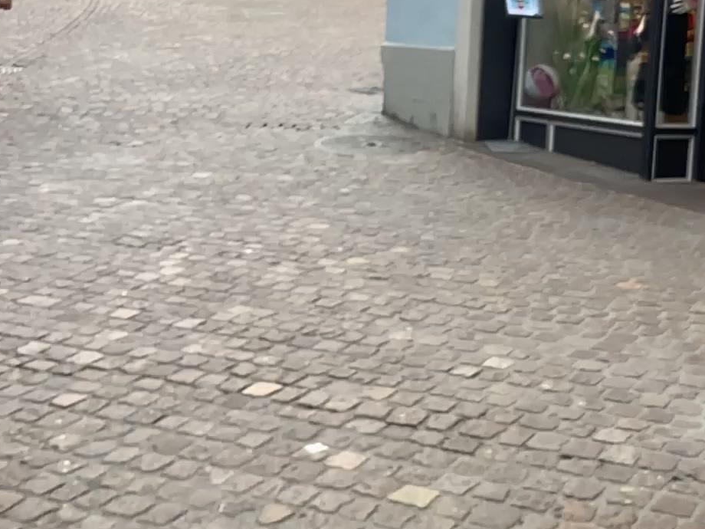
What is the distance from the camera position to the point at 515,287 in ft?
15.1

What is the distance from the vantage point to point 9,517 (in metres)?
3.05

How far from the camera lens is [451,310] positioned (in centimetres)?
435

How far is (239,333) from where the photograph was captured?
4208mm

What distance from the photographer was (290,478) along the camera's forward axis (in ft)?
10.2

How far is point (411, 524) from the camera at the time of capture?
2841 millimetres

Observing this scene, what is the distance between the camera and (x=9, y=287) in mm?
4854

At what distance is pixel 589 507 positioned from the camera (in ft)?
9.36
